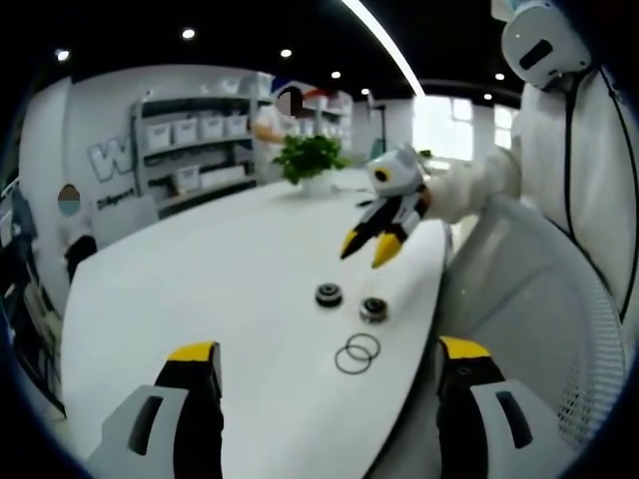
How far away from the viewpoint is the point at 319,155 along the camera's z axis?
2.838 ft

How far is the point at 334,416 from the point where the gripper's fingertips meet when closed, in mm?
124

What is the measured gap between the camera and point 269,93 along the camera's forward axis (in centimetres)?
235.7

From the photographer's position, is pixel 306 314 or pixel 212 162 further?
pixel 212 162

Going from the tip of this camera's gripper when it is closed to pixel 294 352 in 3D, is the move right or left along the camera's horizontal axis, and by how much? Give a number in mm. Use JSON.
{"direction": "left", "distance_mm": 42}

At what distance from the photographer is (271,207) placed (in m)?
0.869

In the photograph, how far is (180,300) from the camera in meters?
0.324

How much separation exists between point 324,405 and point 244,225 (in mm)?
623

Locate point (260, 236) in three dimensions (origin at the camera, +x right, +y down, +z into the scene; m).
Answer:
(-0.185, -0.024, 0.587)

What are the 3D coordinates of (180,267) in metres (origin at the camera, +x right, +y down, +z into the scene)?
(-0.357, 0.058, 0.434)

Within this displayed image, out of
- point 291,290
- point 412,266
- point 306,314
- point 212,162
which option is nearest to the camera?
point 306,314

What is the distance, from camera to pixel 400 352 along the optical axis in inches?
9.05

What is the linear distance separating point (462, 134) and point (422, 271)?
5102 mm

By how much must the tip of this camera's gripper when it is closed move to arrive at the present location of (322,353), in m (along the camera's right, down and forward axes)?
(-0.006, 0.077, 0.124)

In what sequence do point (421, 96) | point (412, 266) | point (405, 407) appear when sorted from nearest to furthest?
point (405, 407) < point (412, 266) < point (421, 96)

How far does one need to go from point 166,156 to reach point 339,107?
3.547 meters

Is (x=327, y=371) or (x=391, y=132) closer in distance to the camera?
(x=327, y=371)

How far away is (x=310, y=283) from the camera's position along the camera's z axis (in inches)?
14.77

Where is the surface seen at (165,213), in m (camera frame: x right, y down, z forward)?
(-1.940, -0.381, 2.027)

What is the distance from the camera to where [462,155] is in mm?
3815

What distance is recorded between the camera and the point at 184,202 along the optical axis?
2200mm

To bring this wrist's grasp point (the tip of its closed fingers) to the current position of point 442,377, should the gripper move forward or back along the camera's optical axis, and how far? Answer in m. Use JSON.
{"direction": "back", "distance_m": 0.041}

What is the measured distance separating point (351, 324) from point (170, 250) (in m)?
0.576

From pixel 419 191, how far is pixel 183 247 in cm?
63.1

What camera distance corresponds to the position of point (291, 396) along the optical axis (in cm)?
18.4

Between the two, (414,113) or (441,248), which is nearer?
(441,248)

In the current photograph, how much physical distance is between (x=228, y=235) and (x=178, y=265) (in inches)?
7.89
